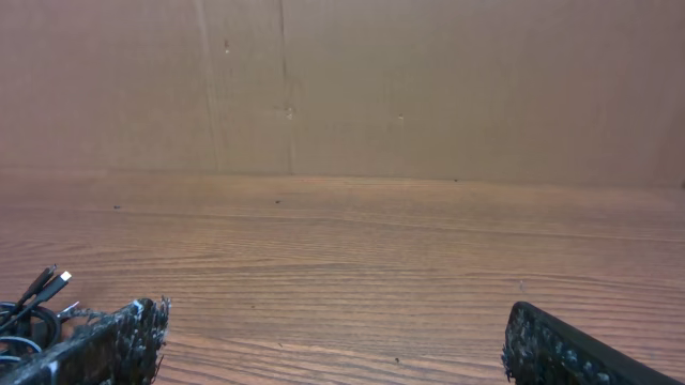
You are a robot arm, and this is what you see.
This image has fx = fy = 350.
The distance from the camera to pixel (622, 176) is 57.8 centimetres.
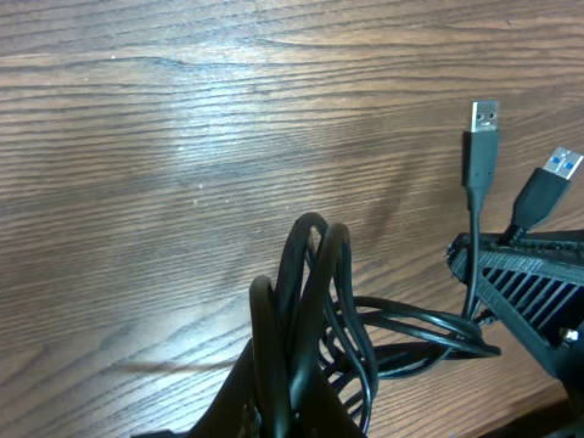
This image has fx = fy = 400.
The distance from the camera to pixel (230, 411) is 6.0 centimetres.
